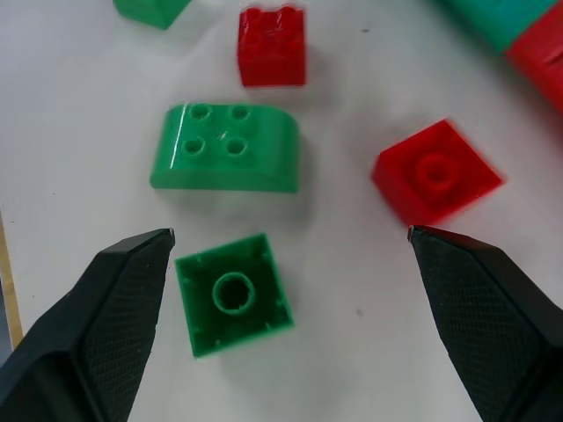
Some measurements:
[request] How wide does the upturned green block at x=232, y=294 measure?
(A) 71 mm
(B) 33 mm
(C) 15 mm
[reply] (B) 33 mm
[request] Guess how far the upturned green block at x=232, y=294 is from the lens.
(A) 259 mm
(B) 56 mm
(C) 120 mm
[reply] (C) 120 mm
